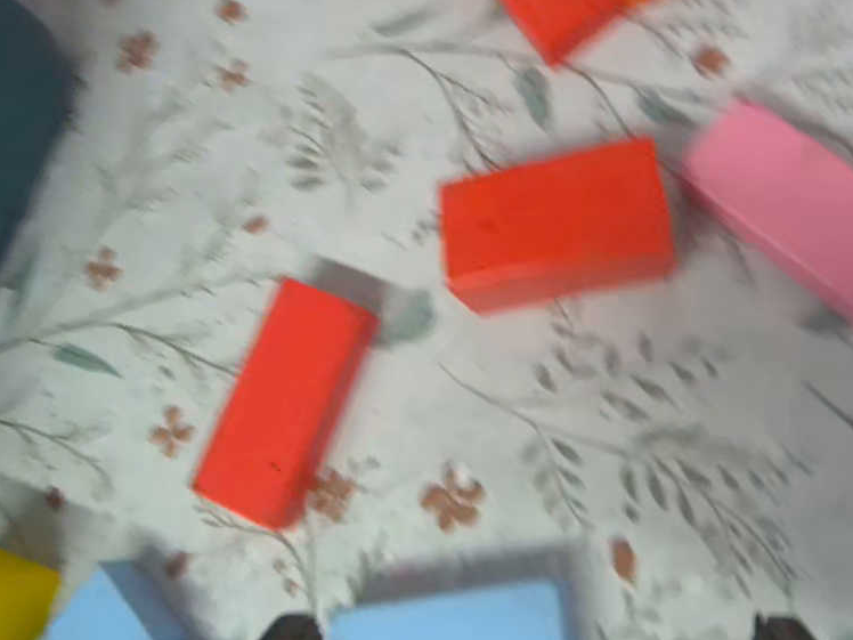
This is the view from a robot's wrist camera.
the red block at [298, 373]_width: 31 millimeters
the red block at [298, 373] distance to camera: 215 millimeters
